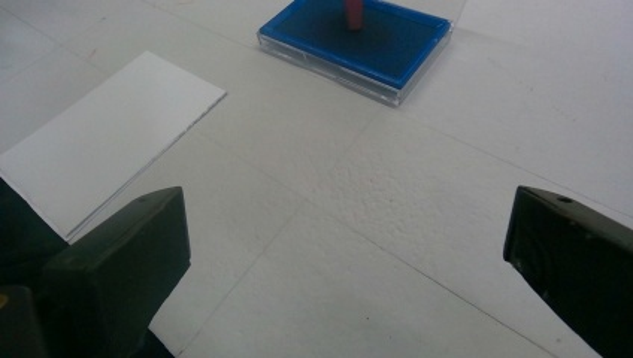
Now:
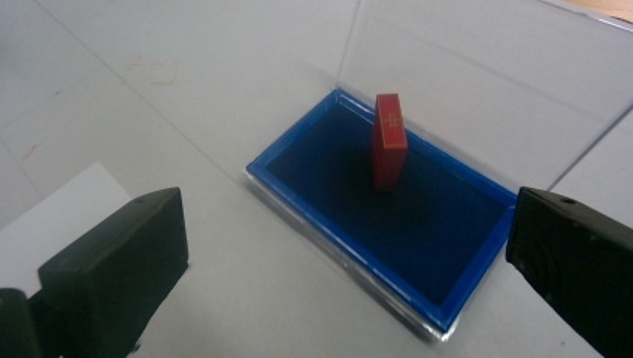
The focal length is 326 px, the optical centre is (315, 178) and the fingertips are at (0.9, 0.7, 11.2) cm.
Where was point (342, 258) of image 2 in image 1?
[332, 70]
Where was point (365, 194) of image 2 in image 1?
[342, 33]
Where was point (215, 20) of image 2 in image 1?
out of view
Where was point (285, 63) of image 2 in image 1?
out of view
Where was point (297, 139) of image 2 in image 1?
[293, 11]
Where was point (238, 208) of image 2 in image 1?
[256, 62]
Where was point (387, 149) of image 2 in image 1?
out of view
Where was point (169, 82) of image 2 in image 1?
[189, 2]
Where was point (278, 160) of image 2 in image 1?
[281, 24]
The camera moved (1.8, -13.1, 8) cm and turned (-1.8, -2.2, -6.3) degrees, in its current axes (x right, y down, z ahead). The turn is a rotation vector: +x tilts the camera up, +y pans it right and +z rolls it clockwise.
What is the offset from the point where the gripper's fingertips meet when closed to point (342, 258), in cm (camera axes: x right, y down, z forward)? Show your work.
Match in image 1: (332, 70)
Lens distortion: small
With the camera's turn undone = (332, 70) rotated by (1.8, 2.2, 6.3) degrees = (357, 61)
Parallax in y = 61 - 258 = -197 px
Pixels from centre = 61 - 178 = -117 px
Depth = (focal length * move down - pixels from centre * move ahead) / parallax = (326 * (-13.1) - (-117) * 8) / (-197) = (-4270.6 - (-936)) / (-197) = -3334.6 / (-197) = 16.9 cm
Right of the camera = (x - centre x) * depth / focal length = (342 - 315) * 16.9 / 326 = 1.4 cm
Down from the camera = (y - centre y) * depth / focal length = (258 - 178) * 16.9 / 326 = 4.1 cm
From the fingertips = (right, down, depth) - fingertips = (1.4, 4.1, 16.9) - (0.9, 0.7, 11.2) = (0.5, 3.4, 5.7) cm
Between the fingers? no
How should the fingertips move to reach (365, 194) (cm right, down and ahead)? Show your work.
Match in image 1: (342, 33)
Lens distortion: small
With the camera's turn undone = (342, 33) rotated by (1.8, 2.2, 6.3) degrees = (372, 24)
Parallax in y = 24 - 194 = -170 px
Pixels from centre = 24 - 178 = -154 px
Depth = (focal length * move down - pixels from centre * move ahead) / parallax = (326 * (-13.1) - (-154) * 8) / (-170) = (-4270.6 - (-1232)) / (-170) = -3038.6 / (-170) = 17.9 cm
Right of the camera = (x - centre x) * depth / focal length = (365 - 315) * 17.9 / 326 = 2.7 cm
Down from the camera = (y - centre y) * depth / focal length = (194 - 178) * 17.9 / 326 = 0.9 cm
From the fingertips = (right, down, depth) - fingertips = (2.7, 0.9, 17.9) - (0.9, 0.7, 11.2) = (1.8, 0.2, 6.7) cm
Between the fingers? no
